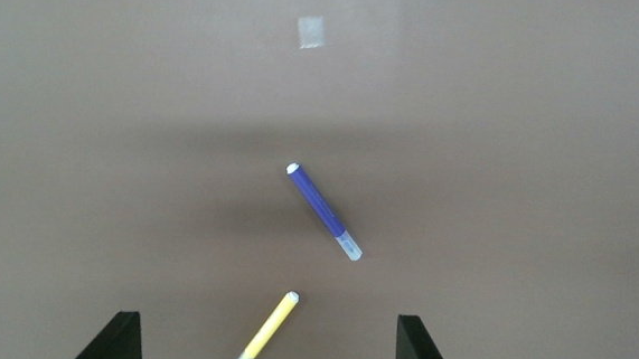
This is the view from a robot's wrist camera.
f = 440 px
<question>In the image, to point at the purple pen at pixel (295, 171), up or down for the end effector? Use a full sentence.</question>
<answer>For the jaws to point directly at the purple pen, the camera frame direction is up.</answer>
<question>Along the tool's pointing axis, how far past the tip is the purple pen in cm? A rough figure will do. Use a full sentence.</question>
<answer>Ignoring sideways offset, the purple pen is ahead of the fingertips along the gripper's pointing direction by 31 centimetres.</answer>
